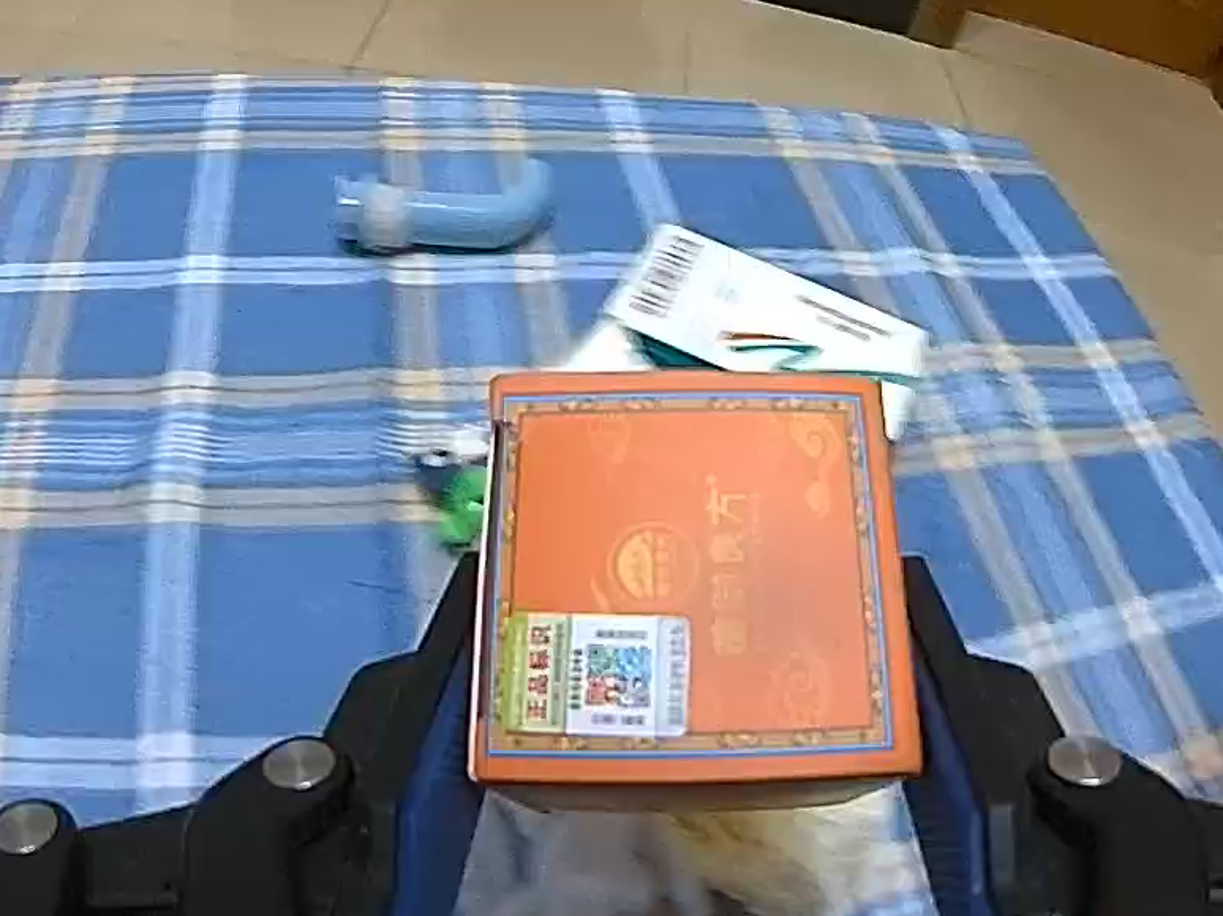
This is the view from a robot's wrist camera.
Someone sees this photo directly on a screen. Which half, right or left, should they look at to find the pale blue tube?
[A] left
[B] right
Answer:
A
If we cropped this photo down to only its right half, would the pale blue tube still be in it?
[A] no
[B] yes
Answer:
A
